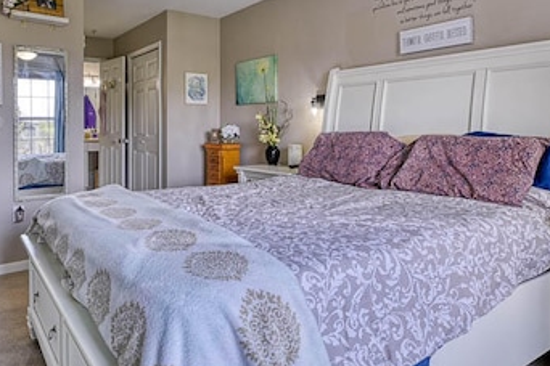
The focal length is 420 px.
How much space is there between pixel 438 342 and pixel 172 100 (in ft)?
12.7

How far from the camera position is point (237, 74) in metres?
4.70

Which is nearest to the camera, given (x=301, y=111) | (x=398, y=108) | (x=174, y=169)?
(x=398, y=108)

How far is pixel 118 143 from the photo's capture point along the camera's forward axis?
578cm

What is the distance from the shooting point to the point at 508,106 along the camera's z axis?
2636 mm

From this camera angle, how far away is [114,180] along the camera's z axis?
19.5 feet

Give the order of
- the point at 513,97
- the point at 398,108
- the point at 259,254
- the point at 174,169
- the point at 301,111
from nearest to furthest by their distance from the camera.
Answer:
the point at 259,254 < the point at 513,97 < the point at 398,108 < the point at 301,111 < the point at 174,169

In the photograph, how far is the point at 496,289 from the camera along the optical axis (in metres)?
1.79

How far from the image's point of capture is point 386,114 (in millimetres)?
3184

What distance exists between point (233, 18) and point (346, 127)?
7.31 feet

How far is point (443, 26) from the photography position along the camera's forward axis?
9.56 ft

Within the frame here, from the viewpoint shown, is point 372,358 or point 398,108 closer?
point 372,358

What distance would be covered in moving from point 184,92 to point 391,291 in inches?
154

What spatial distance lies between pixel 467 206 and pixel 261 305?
1.39m

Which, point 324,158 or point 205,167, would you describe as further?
point 205,167

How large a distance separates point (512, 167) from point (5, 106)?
3454 millimetres

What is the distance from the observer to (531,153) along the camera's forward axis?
2.23m

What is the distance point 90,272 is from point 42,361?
1121mm

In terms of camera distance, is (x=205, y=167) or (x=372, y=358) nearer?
(x=372, y=358)

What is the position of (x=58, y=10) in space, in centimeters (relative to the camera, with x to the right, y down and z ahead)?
(-180, -144, 315)

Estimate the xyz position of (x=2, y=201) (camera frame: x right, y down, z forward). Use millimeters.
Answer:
(-2189, 146, 3164)

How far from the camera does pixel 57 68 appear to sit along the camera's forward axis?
3.28 meters

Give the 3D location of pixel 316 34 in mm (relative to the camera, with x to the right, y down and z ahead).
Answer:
(364, -1389, 3803)
